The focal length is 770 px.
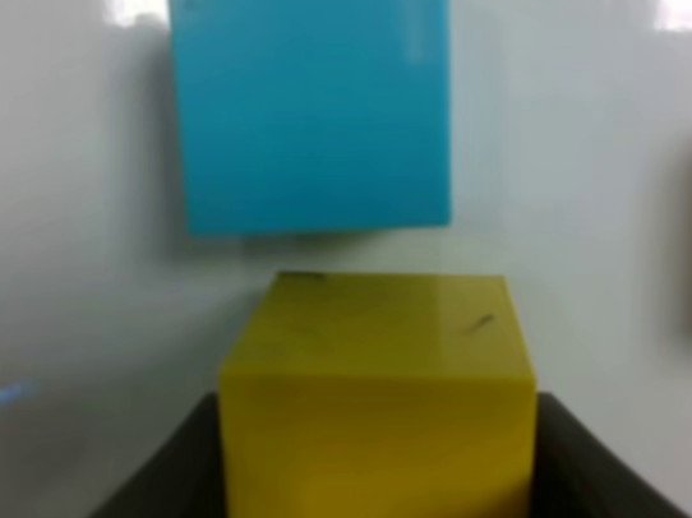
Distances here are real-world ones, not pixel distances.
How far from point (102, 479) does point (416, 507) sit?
0.09 metres

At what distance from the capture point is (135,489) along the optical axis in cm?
8.8

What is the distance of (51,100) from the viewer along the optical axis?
154 millimetres

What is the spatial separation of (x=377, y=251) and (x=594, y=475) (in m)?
0.08

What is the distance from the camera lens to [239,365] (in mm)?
98

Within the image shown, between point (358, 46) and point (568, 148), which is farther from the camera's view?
point (568, 148)

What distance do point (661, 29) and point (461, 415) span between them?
9.8 centimetres

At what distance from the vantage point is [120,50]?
15.2 centimetres

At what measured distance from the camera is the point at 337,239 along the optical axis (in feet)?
0.52

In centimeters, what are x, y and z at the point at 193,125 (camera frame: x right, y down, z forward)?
(-2.3, -2.0, 11.4)

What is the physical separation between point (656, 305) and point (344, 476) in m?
0.09

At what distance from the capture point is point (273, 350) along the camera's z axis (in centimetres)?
10.3

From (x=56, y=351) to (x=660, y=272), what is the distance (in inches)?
5.02

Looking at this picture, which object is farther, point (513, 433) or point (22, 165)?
point (22, 165)

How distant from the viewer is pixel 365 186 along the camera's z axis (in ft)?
0.38

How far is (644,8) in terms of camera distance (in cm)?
15.1

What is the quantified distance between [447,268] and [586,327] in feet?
0.11

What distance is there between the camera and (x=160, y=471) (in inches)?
3.63

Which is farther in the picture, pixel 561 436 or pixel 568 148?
pixel 568 148

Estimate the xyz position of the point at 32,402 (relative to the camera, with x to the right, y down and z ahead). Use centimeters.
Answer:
(-6.7, 3.1, 16.5)

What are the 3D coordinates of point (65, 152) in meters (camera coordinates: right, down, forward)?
(-0.056, -0.021, 0.156)
